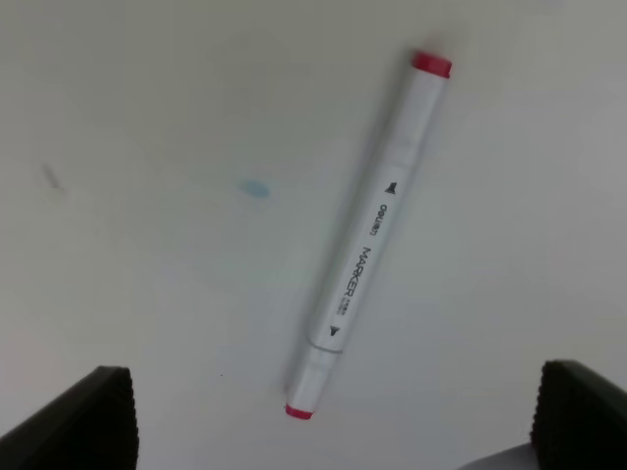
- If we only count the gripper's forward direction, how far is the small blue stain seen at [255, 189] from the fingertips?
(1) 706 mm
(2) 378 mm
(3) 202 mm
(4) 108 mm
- 4
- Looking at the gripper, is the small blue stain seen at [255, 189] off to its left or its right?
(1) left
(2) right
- 1
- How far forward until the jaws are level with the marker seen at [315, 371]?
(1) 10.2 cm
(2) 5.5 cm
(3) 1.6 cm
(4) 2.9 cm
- 1
